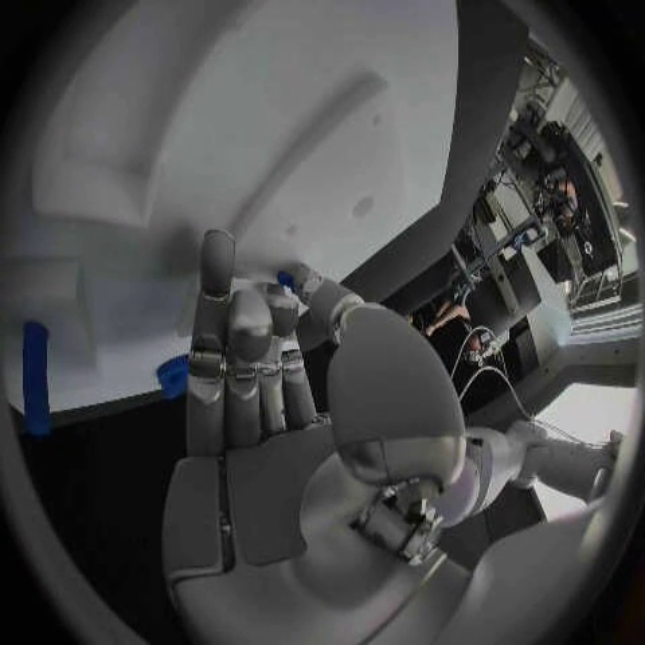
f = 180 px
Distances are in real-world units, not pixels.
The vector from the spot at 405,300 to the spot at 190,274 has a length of 1.588 metres.
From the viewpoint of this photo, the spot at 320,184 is 0.079 metres away.
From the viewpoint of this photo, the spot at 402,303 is 1.462 metres away.
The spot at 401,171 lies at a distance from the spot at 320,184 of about 0.059 metres.
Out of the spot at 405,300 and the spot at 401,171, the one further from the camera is the spot at 405,300.
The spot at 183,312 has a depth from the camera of 0.110 metres.
